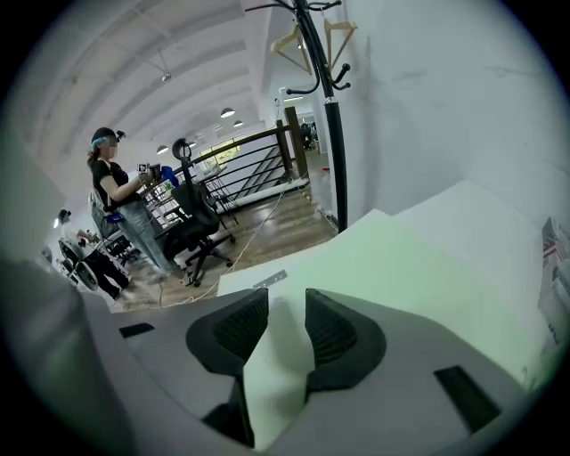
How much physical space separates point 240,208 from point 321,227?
1.366 meters

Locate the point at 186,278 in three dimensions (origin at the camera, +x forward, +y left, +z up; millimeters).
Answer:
(1232, 1084, -599)

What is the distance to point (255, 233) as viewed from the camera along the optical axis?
1.565 metres

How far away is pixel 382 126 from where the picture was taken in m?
0.404

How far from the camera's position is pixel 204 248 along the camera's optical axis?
1339 mm

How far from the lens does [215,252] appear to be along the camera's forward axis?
137.3cm

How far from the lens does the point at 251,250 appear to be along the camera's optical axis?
4.508ft

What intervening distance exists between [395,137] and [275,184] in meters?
2.103

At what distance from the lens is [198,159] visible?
179.4 cm

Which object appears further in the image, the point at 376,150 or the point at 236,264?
the point at 236,264

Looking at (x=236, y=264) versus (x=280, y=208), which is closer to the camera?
(x=236, y=264)

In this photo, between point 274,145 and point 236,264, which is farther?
point 274,145

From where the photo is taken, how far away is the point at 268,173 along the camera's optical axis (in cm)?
229.7

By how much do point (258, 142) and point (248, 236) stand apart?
155.9 cm

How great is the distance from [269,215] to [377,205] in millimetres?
1359

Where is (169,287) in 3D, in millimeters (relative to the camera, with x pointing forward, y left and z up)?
(1211, 1357, -745)

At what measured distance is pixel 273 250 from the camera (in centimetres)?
130.6

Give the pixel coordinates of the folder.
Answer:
(401, 267)
